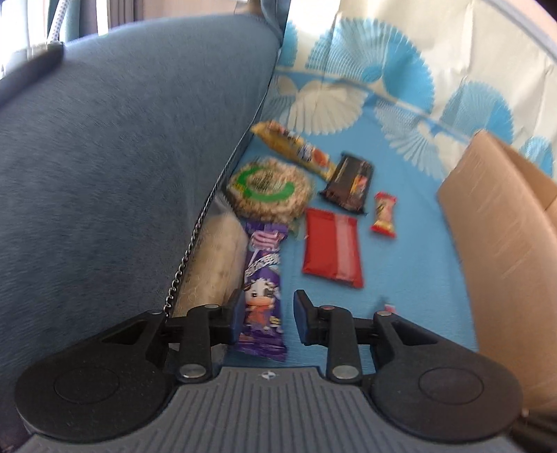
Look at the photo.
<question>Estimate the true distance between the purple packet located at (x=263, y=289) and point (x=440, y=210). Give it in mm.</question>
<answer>296</answer>
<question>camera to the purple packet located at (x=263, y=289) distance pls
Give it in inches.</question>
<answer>7.0</answer>
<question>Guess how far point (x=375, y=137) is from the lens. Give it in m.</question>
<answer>0.397</answer>
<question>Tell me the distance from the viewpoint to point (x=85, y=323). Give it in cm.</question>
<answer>6.5</answer>
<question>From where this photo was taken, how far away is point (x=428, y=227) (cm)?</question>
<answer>29.2</answer>
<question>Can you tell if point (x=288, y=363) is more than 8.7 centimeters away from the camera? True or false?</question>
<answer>true</answer>
